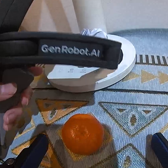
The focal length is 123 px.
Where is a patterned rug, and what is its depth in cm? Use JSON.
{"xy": [137, 113], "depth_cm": 13.1}
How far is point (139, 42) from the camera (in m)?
0.222
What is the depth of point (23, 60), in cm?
6.0
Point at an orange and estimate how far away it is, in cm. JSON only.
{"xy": [82, 133], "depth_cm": 9.3}
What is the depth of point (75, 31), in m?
0.262
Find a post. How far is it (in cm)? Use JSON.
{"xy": [88, 12], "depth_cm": 15.2}
